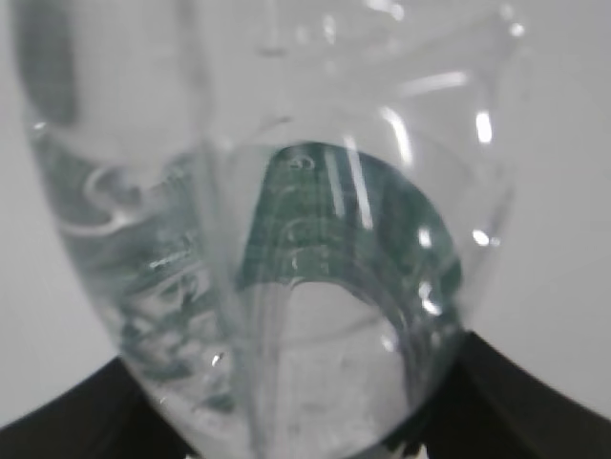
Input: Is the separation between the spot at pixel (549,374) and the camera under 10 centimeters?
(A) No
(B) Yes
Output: (A)
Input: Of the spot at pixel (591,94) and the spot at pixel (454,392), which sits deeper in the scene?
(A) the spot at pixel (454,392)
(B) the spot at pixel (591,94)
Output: (B)
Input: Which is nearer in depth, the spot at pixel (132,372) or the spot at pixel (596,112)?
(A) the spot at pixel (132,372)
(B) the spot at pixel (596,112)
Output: (A)
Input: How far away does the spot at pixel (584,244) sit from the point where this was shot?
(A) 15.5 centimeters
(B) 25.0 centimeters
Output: (B)
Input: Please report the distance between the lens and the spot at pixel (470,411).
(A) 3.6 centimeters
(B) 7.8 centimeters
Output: (B)
